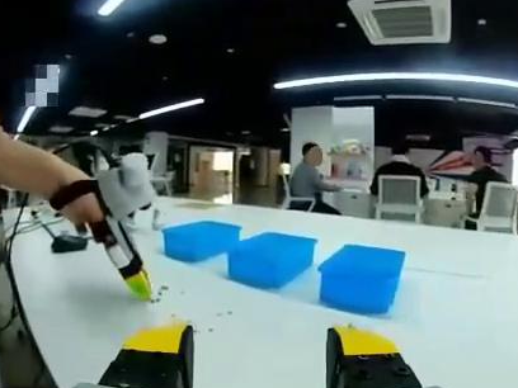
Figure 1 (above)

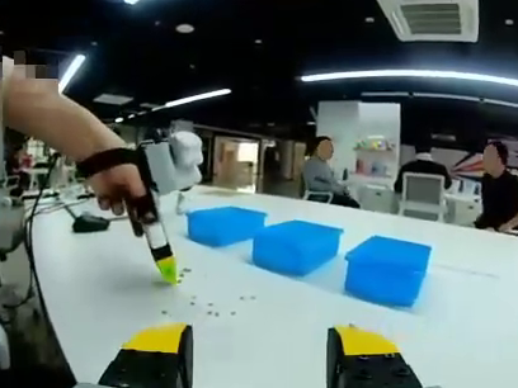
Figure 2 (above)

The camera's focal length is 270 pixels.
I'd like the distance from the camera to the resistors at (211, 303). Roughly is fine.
About 0.3 m.
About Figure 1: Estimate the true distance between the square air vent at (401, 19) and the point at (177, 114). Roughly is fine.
4.0 m or so.
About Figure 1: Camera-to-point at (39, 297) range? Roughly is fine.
Roughly 0.3 m.
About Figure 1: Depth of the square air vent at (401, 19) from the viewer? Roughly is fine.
The camera is 1.8 m from the square air vent at (401, 19).
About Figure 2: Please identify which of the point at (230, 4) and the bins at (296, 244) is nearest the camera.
It's the bins at (296, 244).
